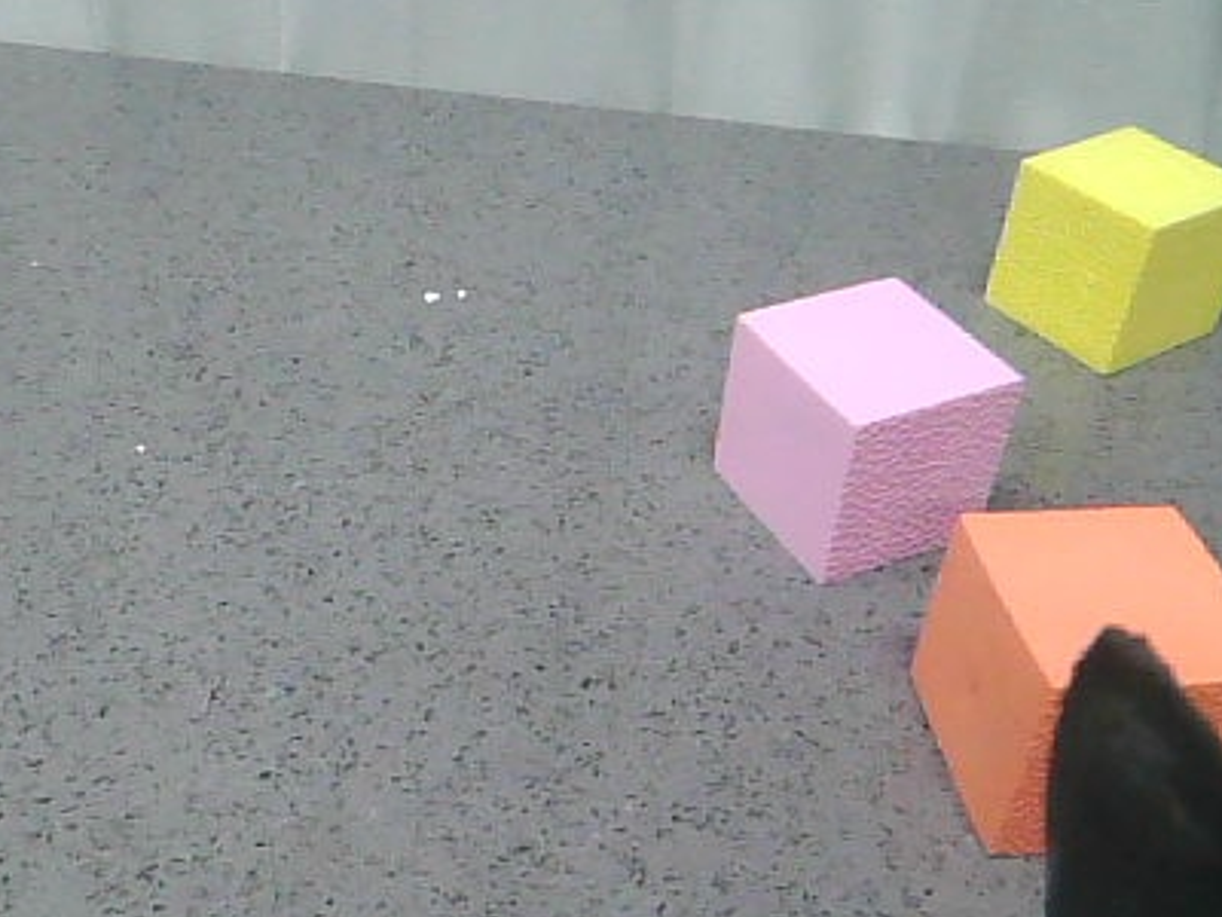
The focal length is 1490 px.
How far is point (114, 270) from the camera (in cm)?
56.5
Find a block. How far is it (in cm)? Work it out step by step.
Location: (1131, 230)
Edges: (1077, 355), (1159, 138)
Size in the image = √((1159 − 1077)² + (355 − 138)²) = 232 px
Actual size ≈ 8.8 cm
Depth = focal length × actual size ÷ size in the image = 1490 × 8.8 ÷ 232 = 56.5 cm
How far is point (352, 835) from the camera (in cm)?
36.6
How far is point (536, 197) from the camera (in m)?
0.634
